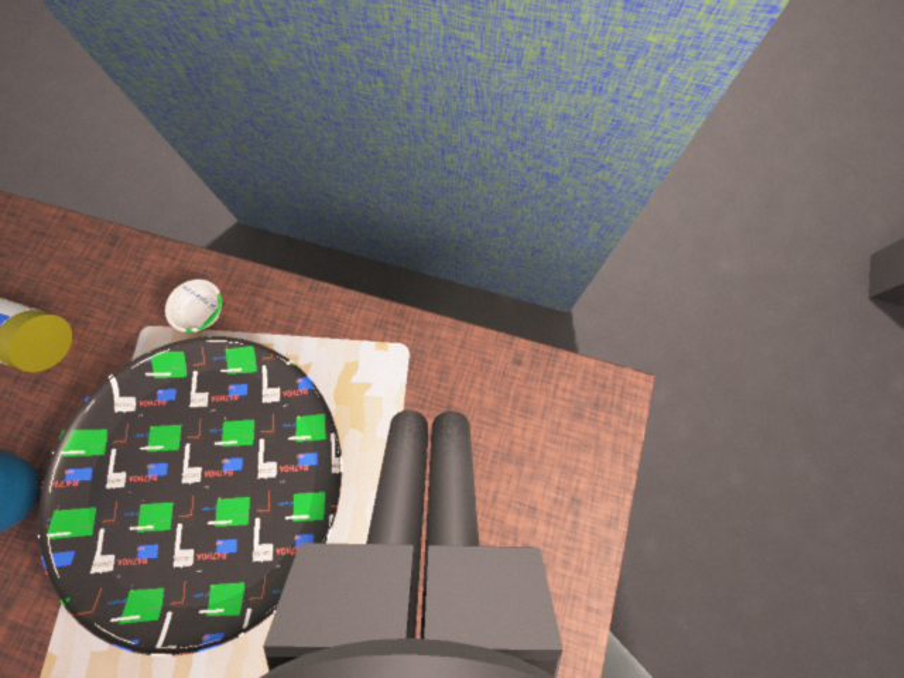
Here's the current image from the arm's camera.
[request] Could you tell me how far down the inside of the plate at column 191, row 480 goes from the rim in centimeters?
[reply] 1.6
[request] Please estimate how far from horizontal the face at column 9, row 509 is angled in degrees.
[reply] 78
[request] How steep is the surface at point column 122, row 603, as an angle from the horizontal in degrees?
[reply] 22
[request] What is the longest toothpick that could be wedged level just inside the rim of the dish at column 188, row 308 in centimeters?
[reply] 4.5
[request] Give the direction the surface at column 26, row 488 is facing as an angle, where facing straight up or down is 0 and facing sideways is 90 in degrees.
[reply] 74
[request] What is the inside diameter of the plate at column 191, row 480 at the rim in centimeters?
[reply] 24.2
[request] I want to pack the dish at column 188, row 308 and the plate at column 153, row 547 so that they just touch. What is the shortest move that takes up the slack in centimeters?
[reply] 0.9
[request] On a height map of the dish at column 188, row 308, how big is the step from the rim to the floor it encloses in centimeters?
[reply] 1.3
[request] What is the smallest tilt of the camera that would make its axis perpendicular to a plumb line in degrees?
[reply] 74
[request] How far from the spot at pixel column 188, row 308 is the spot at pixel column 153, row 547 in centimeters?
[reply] 20.6
